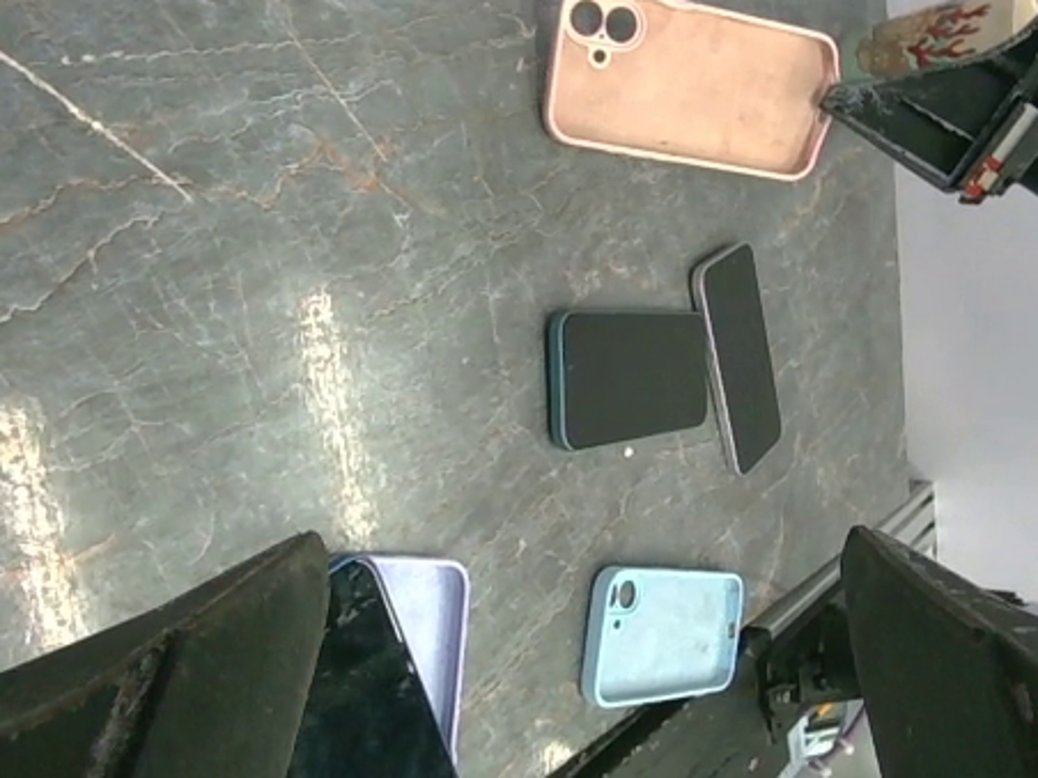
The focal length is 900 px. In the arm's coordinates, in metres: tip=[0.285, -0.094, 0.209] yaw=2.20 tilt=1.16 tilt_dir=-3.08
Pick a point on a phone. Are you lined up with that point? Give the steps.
Phone: at (662, 79)
Spot straight below the gripper: (80, 492)
Gap right in the image ≈ 0.259 m
Gap up in the image ≈ 0.196 m
Image right, in the arm's axes = (cos(yaw), sin(yaw)) = (cos(2.20), sin(2.20)) = (-0.589, 0.808)
Image up, in the arm's axes = (-sin(yaw), cos(yaw)) = (-0.808, -0.589)
Move = gap right × image right + gap up × image up = 0.259 × (-0.589, 0.808) + 0.196 × (-0.808, -0.589) = (-0.311, 0.094) m
Goal = tip + move = (0.285, -0.094) + (-0.311, 0.094) = (-0.026, 0.000) m
Length of the move = √((-0.311)² + 0.094²) = 0.325 m
Lined up (within 0.02 m)? 0.325 ≥ 0.02, so no
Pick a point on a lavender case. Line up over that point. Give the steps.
Lavender case: at (428, 590)
Spot straight below the gripper: (80, 492)
Gap right in the image ≈ 0.140 m
Gap up in the image ≈ -0.050 m
Image right, in the arm's axes = (cos(yaw), sin(yaw)) = (cos(2.20), sin(2.20)) = (-0.589, 0.808)
Image up, in the arm's axes = (-sin(yaw), cos(yaw)) = (-0.808, -0.589)
Move = gap right × image right + gap up × image up = 0.140 × (-0.589, 0.808) + (-0.050) × (-0.808, -0.589) = (-0.042, 0.143) m
Goal = tip + move = (0.285, -0.094) + (-0.042, 0.143) = (0.243, 0.049) m
Length of the move = √((-0.042)² + 0.143²) = 0.149 m
Lined up before the move (within 0.02 m)? 0.149 ≥ 0.02, so no
